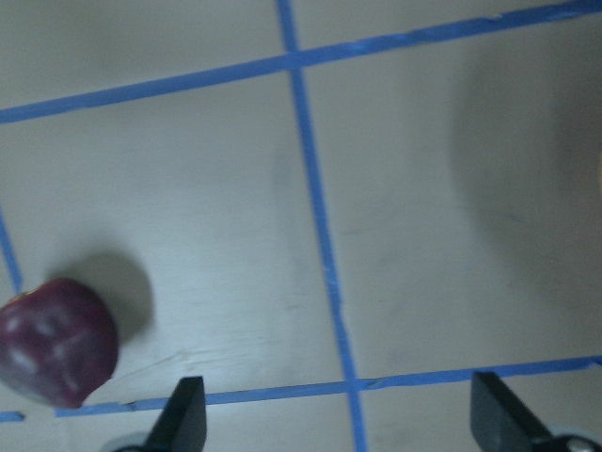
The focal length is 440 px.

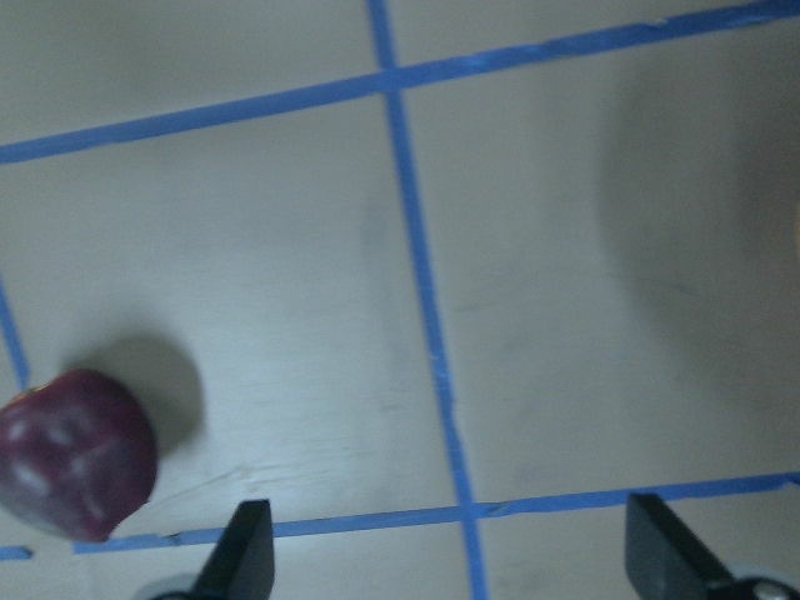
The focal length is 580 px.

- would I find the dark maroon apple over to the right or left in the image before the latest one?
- left
